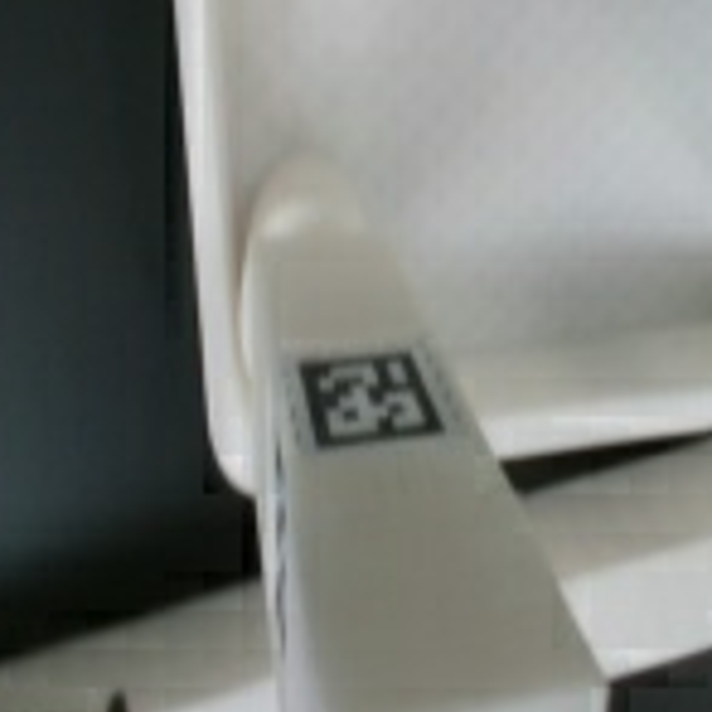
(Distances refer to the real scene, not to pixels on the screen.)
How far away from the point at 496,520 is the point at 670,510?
0.471ft

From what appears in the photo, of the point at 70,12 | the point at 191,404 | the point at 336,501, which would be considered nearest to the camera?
the point at 336,501

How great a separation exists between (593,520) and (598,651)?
0.90 inches

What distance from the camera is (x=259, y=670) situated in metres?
0.211

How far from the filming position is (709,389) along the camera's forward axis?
20.3cm

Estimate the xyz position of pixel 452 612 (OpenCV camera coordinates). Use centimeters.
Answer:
(1.1, 1.7, 8.7)

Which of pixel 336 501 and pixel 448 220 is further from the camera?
pixel 448 220

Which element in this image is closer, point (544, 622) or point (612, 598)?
point (544, 622)

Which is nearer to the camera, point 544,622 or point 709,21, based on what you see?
point 544,622

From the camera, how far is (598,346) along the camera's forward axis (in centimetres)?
21.8

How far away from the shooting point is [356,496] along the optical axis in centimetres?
10.5

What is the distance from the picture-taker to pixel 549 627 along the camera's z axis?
0.277ft

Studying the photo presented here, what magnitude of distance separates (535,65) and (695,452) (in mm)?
90

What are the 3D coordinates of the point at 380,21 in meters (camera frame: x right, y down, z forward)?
(0.006, -0.049, 0.200)

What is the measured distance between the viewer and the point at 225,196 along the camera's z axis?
7.35 inches

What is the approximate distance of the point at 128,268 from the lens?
212 millimetres

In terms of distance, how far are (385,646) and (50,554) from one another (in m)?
0.172

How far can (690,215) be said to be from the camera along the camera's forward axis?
0.712 ft

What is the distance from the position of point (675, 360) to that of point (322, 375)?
125mm

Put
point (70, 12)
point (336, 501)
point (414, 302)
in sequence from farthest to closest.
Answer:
point (70, 12) → point (414, 302) → point (336, 501)

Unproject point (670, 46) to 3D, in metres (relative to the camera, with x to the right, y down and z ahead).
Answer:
(0.087, -0.048, 0.206)

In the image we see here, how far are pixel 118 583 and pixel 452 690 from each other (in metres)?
0.174

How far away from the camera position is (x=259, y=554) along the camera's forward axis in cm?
23.4
